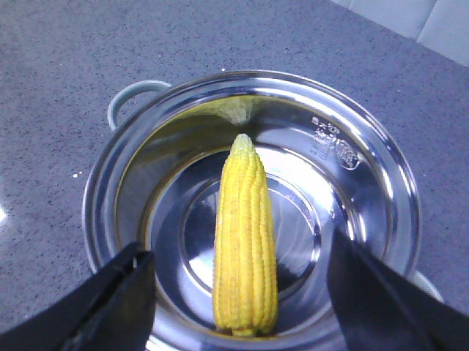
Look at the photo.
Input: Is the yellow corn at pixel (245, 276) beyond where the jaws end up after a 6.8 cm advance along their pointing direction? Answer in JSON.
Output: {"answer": true}
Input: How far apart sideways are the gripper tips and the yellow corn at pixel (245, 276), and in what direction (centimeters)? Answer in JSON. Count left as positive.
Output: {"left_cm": -0.6}
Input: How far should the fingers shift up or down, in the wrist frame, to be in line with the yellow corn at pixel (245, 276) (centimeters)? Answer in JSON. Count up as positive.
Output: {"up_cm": -10.0}
